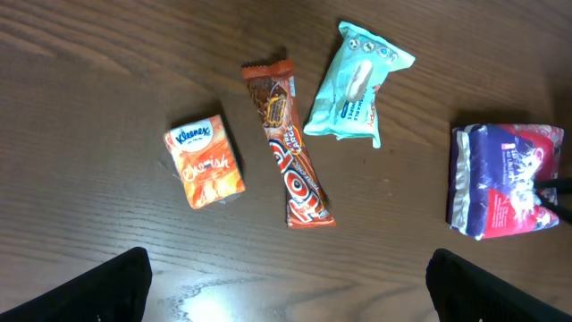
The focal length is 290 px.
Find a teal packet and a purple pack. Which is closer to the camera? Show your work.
Teal packet: at (368, 57), depth ≈ 28.3 cm
Purple pack: at (505, 155), depth ≈ 32.1 cm
Compare the depths: 28.3 < 32.1
Answer: teal packet
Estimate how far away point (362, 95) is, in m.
0.28
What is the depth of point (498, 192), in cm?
31.8
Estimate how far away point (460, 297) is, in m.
0.08
